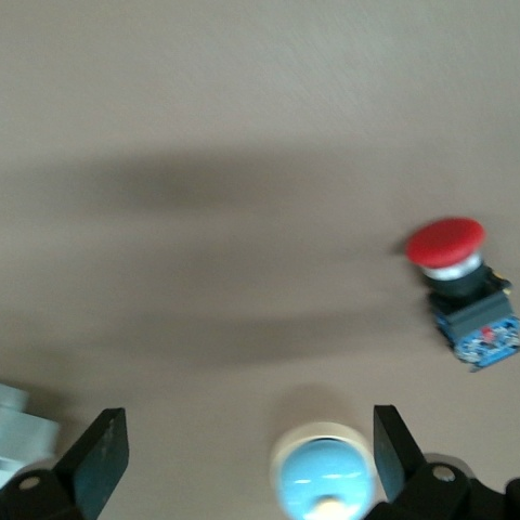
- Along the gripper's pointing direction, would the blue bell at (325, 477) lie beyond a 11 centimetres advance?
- no
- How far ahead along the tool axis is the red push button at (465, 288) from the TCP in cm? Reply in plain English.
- Roughly 5.0 centimetres ahead of the tips.
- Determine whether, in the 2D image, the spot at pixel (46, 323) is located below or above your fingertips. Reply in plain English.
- In the 2D image, the spot at pixel (46, 323) is above the fingertips.
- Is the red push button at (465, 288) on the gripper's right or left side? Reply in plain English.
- Right.
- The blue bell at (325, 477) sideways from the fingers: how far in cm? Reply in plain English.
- Maybe 3.9 centimetres to the right.
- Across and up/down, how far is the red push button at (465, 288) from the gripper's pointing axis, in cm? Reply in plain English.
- Go 10.5 centimetres to the right and 4.1 centimetres up.
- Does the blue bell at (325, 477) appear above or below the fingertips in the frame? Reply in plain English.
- The blue bell at (325, 477) appears below the fingertips in the frame.
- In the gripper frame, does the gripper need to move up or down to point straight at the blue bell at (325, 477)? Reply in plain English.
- To aim directly at the blue bell at (325, 477), the end effector must shift, in its own frame, down.
